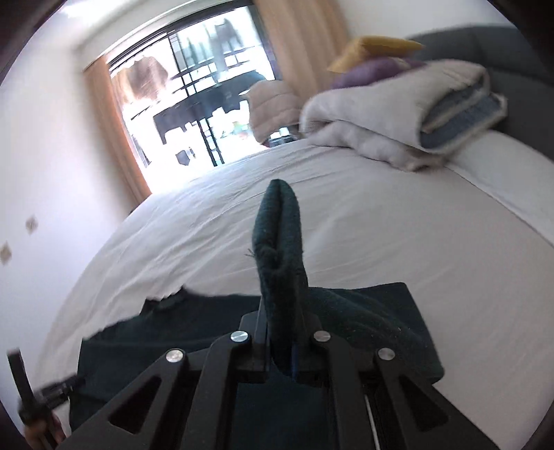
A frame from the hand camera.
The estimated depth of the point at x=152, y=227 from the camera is 73 centimeters.
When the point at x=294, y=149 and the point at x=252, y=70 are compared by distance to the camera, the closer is the point at x=294, y=149.
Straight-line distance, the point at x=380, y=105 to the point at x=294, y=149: 65 centimeters.
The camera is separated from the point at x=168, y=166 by 308 centimeters.
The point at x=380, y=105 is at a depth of 52 centimeters.
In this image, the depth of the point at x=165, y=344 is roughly 27 centimeters.
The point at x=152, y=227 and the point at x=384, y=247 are 79 centimeters apart.
